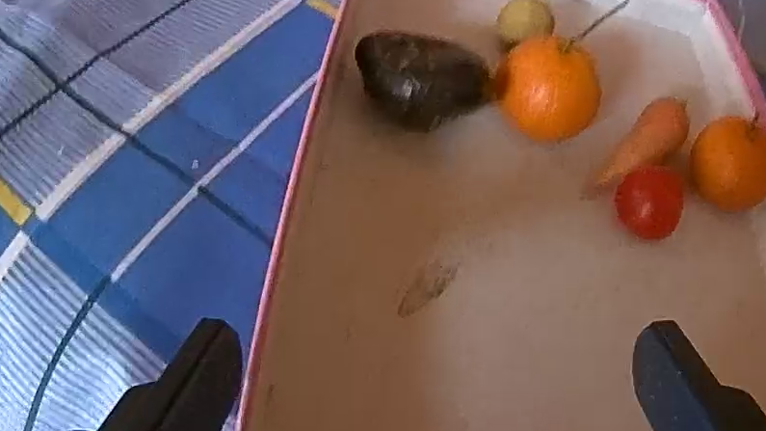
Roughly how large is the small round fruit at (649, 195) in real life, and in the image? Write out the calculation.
Real size ≈ 2.6 cm
Endpoints: (649, 166), (649, 239)
Size in the image = 239 − 166 = 73 px
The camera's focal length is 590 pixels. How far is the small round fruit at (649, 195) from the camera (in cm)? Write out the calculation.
Depth = focal length × real size ÷ size in the image = 590 × 2.6 ÷ 73 = 21.0 cm
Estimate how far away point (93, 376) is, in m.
0.143
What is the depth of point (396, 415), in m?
0.154
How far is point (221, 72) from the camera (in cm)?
22.2
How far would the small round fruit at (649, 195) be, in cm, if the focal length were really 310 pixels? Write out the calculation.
Depth = focal length × real size ÷ size in the image = 310 × 2.6 ÷ 73 = 11.0 cm
